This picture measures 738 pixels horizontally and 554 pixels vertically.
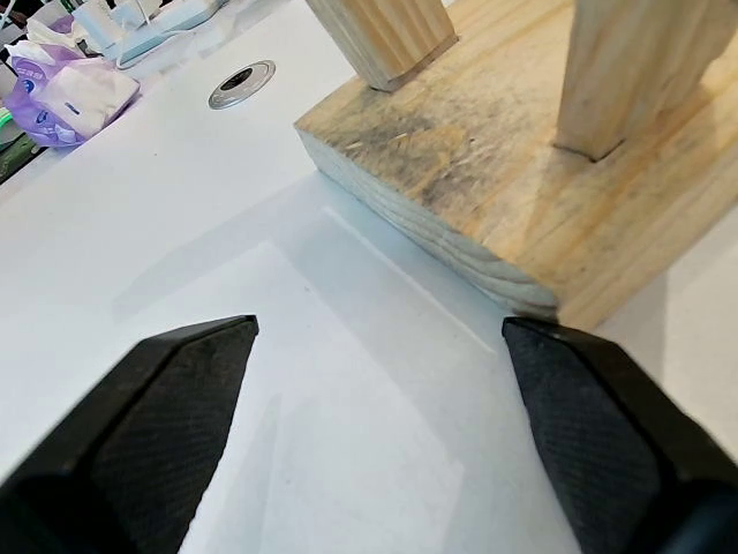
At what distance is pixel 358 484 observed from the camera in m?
0.092

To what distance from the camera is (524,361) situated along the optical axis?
8.1 cm

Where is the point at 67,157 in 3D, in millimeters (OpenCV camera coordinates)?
(-311, -146, 350)

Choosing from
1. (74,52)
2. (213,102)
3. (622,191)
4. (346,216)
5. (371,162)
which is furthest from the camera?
(74,52)

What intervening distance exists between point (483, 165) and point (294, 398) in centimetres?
9.0

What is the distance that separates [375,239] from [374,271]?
16 millimetres

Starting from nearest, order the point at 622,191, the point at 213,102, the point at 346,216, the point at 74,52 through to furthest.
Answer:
the point at 622,191 < the point at 346,216 < the point at 213,102 < the point at 74,52

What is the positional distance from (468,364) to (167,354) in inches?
2.95

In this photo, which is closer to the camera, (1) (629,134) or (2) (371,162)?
(1) (629,134)

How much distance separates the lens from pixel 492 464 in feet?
0.274

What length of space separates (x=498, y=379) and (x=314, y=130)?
11.8 centimetres

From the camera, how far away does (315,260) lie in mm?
144

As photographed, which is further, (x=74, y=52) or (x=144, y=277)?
(x=74, y=52)

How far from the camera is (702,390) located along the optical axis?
78 millimetres

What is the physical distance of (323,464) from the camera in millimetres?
98

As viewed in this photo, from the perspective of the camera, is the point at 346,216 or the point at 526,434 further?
the point at 346,216

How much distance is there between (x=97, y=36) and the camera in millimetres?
543

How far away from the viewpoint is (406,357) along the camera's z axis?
0.354 feet

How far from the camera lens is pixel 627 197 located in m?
0.080

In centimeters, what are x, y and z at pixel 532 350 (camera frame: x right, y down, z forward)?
(3.5, 1.1, 7.7)

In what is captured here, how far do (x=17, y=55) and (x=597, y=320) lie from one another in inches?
21.63

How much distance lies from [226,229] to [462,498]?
159mm

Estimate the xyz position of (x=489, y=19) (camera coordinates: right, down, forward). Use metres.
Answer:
(0.046, -0.115, 0.142)
